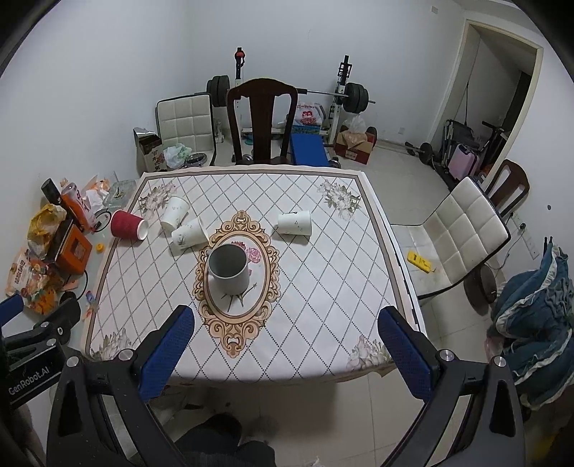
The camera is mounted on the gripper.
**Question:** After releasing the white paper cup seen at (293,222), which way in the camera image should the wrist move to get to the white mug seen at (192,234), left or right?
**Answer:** left

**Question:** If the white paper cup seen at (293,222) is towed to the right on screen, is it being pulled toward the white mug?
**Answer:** no

